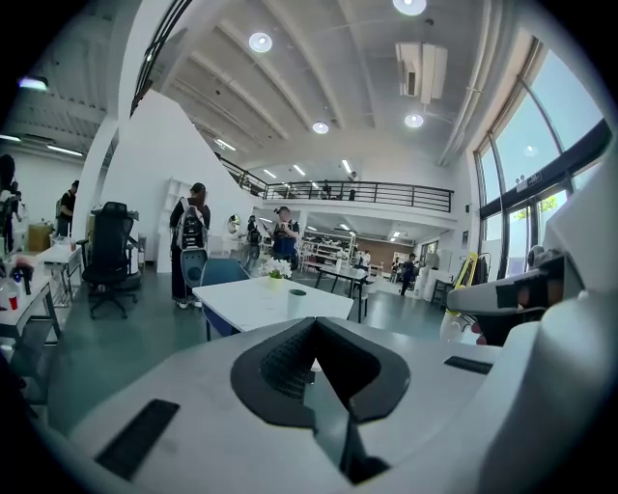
If you stretched a string from the point at (242, 178) straight to the point at (379, 260), how long would it be?
Answer: 6.64 metres
How far from the camera would you say the point at (182, 224) is?
Answer: 1.24 metres
The point at (359, 237) closer than 14 metres to the lens?
Answer: yes
Find the real distance, not the image one, between the point at (305, 191) and the point at (359, 237).
Answer: 3.16 metres
